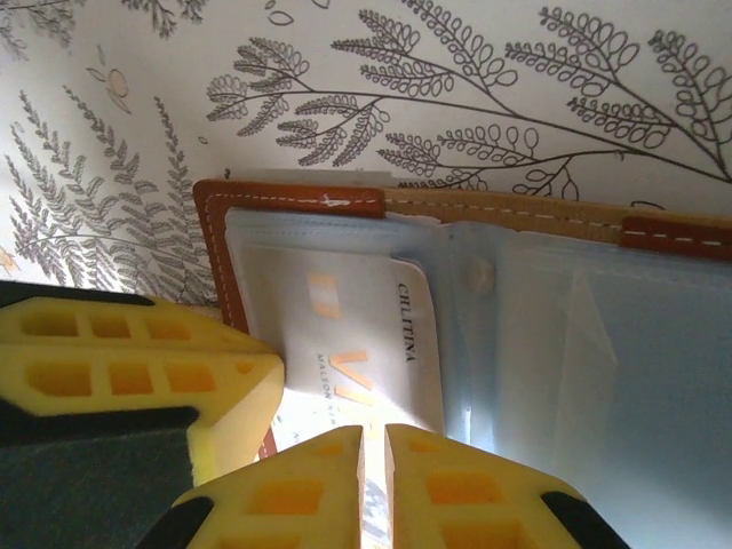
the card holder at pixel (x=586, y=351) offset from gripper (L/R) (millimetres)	right by 38
